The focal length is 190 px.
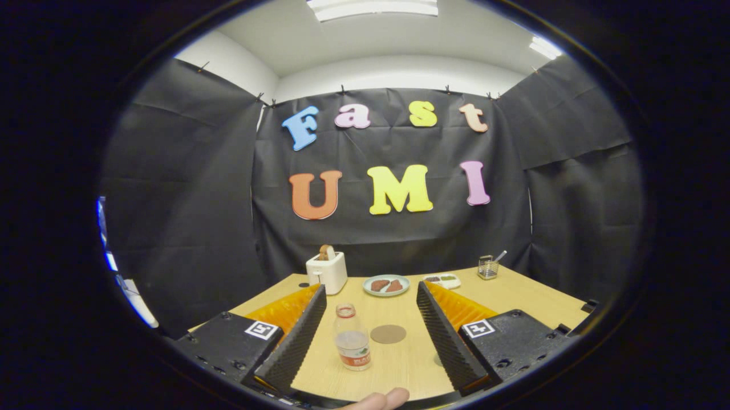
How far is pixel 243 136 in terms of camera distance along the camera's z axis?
0.897 metres

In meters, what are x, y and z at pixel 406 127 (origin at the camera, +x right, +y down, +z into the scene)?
(0.223, -0.604, 1.034)

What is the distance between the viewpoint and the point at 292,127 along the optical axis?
1072 millimetres

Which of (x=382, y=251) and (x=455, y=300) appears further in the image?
(x=382, y=251)

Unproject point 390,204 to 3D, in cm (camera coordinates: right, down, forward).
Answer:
(10.9, -4.9, 98.8)

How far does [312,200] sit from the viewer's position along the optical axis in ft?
3.308

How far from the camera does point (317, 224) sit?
3.242ft

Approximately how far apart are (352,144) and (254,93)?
41.02 inches

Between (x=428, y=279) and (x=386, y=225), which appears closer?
(x=428, y=279)

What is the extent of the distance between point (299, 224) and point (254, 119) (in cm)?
92.2

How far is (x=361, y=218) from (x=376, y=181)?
0.241 meters

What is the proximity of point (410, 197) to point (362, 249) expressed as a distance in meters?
0.409

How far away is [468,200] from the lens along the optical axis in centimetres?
96.4

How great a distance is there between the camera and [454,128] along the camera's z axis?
1.013 meters

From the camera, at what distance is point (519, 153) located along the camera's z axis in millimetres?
954

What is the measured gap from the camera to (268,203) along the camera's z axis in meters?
0.991

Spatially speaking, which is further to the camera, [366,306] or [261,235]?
[261,235]
